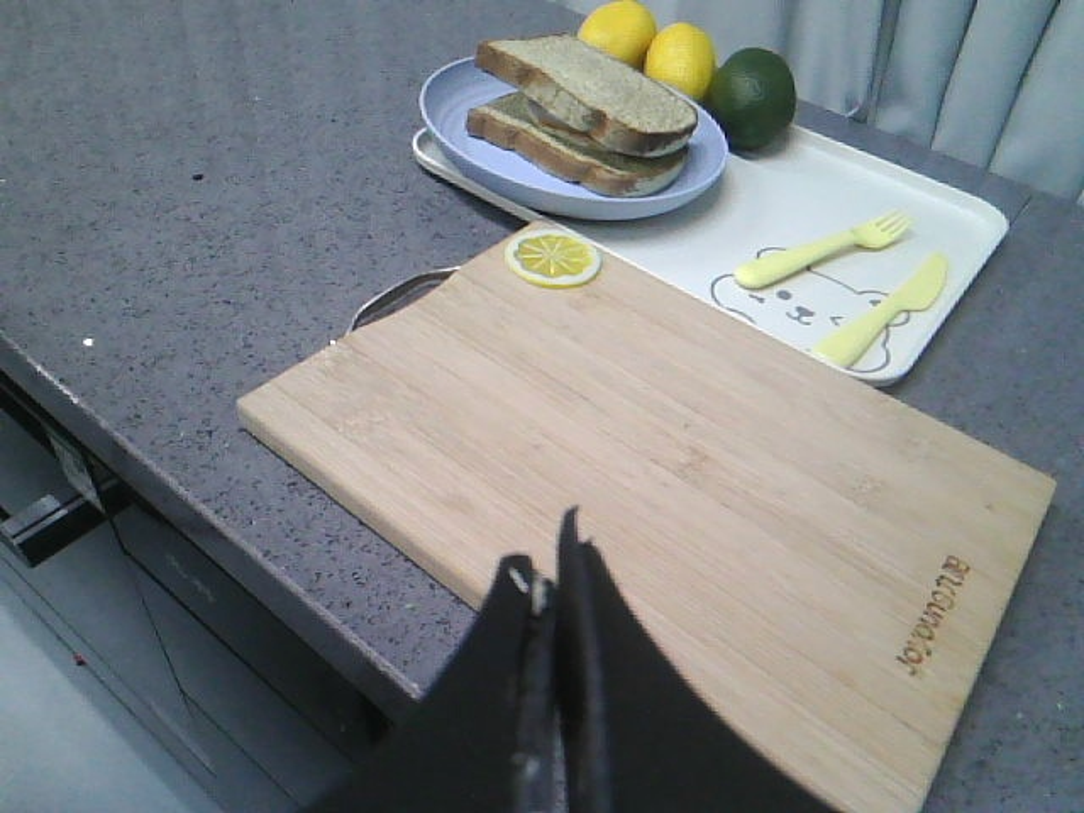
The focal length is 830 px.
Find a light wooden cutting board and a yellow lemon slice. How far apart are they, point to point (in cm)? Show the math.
Light wooden cutting board: pixel (678, 475), depth ≈ 39.3 cm
Yellow lemon slice: pixel (553, 256), depth ≈ 50.4 cm
Offset in the image plane ≈ 13.3 cm
Depth offset = 50.4 − 39.3 = 11.1 cm
Straight-line distance = √(offset in the image plane² + depth offset²) = √(13.3² + 11.1²) = 17.3 cm
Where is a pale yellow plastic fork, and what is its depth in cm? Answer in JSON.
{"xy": [820, 249], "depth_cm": 55.7}
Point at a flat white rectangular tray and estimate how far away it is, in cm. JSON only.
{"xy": [949, 229], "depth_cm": 60.9}
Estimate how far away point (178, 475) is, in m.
0.384
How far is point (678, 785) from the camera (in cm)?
6.3
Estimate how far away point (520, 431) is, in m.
0.404
